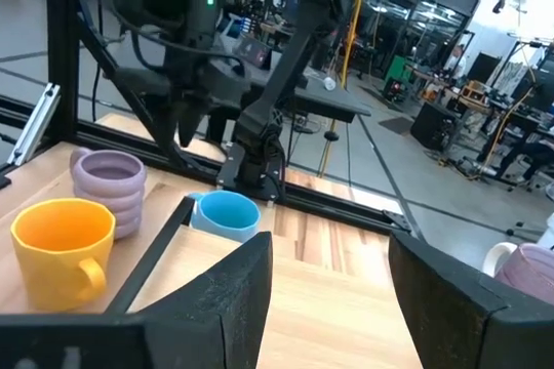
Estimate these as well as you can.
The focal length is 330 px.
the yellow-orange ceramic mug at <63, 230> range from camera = 15 inches
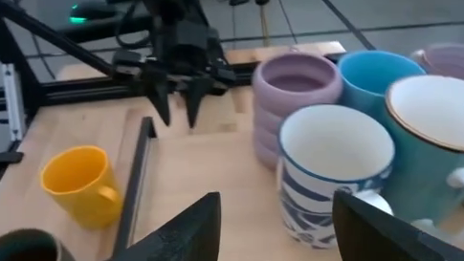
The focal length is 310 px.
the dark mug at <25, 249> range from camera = 14 inches
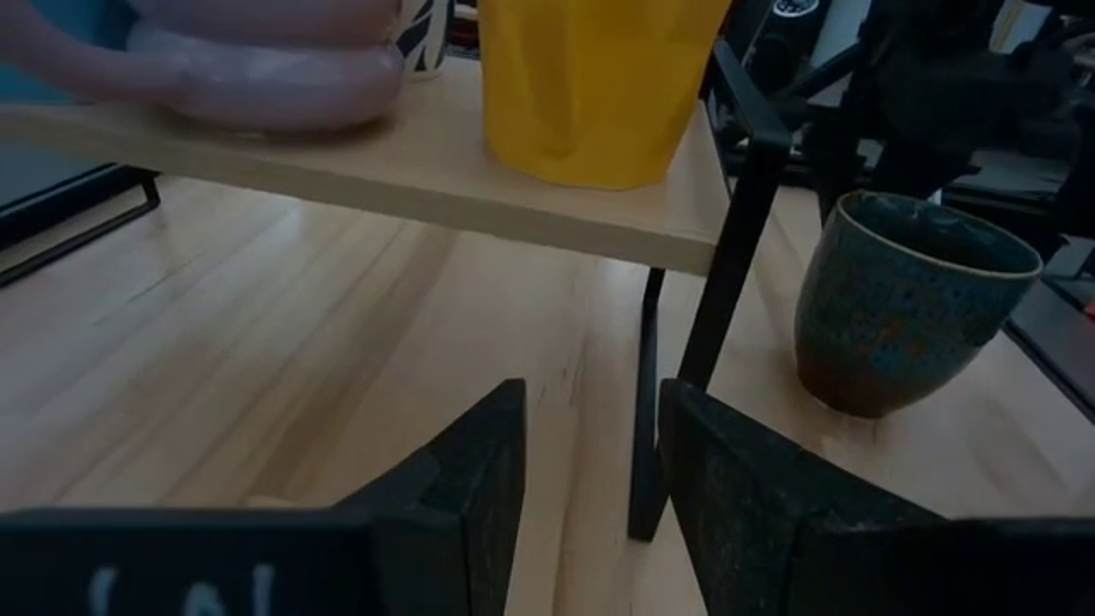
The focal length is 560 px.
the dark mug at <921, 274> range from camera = 10 inches
